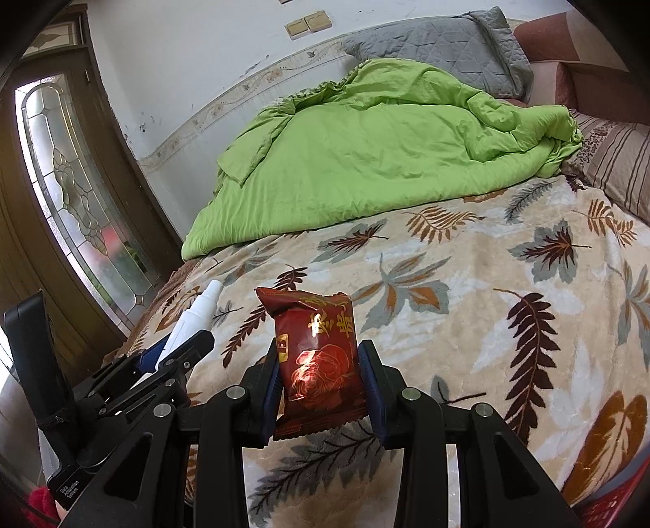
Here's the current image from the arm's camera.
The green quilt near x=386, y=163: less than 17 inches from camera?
no
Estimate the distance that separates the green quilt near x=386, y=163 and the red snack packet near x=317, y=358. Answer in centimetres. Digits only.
59.3
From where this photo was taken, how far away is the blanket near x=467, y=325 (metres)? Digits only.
0.228
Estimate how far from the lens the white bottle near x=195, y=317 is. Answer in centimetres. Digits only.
18.6
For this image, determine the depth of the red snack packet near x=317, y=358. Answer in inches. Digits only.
3.6
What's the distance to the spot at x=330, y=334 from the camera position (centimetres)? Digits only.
9.8
